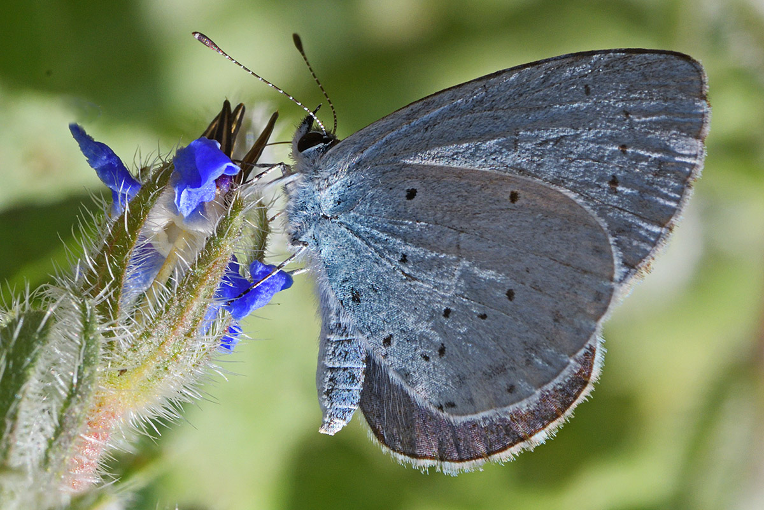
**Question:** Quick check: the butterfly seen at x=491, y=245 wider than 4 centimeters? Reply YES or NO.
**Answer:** NO.

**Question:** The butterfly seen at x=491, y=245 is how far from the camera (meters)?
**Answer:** 0.042 meters or so.

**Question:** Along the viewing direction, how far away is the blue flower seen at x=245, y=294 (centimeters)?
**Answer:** It's roughly 4.0 centimeters from the lens.

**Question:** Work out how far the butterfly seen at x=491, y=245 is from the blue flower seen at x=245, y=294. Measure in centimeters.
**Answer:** That's roughly 1.0 centimeters.

